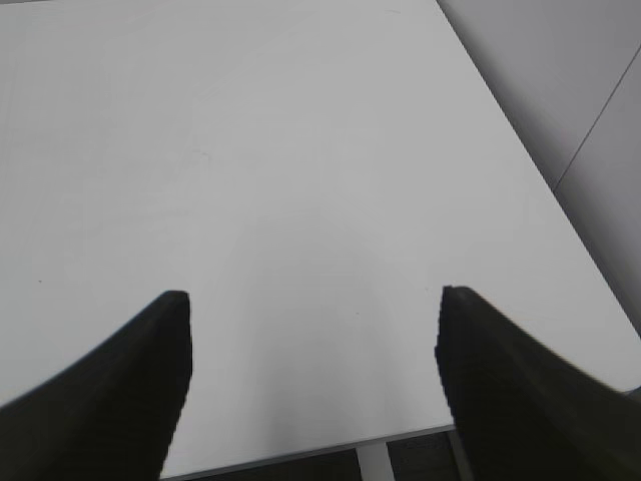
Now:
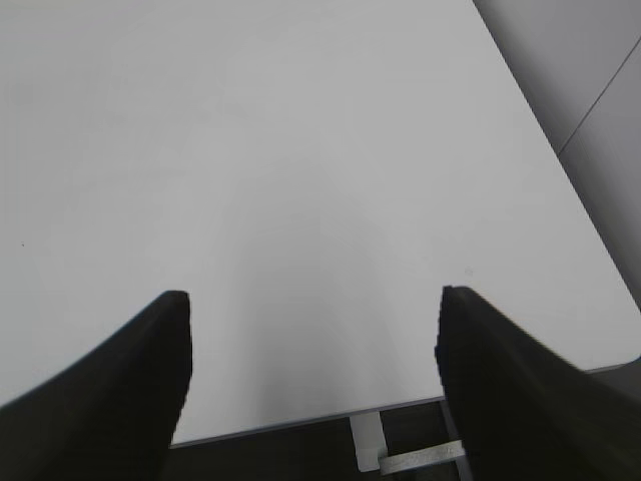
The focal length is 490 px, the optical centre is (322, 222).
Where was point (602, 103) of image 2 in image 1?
[592, 138]
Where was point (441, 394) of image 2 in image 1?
[447, 423]
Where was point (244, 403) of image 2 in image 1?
[249, 433]
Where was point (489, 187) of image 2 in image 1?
[487, 220]
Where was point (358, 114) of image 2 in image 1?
[358, 153]
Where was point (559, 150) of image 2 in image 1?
[554, 185]
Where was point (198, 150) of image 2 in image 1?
[206, 188]
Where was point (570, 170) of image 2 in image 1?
[566, 204]
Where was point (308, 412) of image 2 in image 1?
[314, 442]
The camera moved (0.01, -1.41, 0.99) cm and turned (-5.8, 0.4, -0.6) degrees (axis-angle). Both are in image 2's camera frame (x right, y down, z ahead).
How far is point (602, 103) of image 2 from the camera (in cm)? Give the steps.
Match in image 1: (592, 138)
Lens distortion: small
Without the rotation = (592, 138) rotated by (5.8, -0.4, 0.6) degrees = (595, 89)
Shift in y = 89 − 103 = -14 px
Pixels from centre = 89 − 222 = -133 px
Depth = (focal length × move down − pixels from centre × move ahead) ÷ shift = (490 × (-1.41) − (-133) × 0.99) ÷ (-14) = (-690.9 − (-131.67)) ÷ (-14) = -559.23 ÷ (-14) = 39.9 cm
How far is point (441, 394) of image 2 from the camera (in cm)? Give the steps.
Match in image 1: (447, 423)
Lens distortion: small
Without the rotation = (447, 423) rotated by (5.8, -0.4, 0.6) degrees = (437, 368)
Shift in y = 368 − 394 = -26 px
Pixels from centre = 368 − 222 = 146 px
Depth = (focal length × move down − pixels from centre × move ahead) ÷ shift = (490 × (-1.41) − 146 × 0.99) ÷ (-26) = (-690.9 − 144.54) ÷ (-26) = -835.44 ÷ (-26) = 32.1 cm
